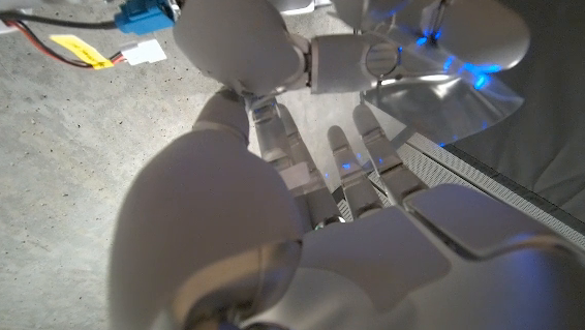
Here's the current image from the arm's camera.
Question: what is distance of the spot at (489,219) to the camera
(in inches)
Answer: 2.3 in

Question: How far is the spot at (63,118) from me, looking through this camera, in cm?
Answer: 57.8 cm

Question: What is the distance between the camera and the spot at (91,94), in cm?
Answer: 58.8 cm

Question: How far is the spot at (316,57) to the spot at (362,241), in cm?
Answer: 7.4 cm

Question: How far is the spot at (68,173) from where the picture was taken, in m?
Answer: 0.642 m

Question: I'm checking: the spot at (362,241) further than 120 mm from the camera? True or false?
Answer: false

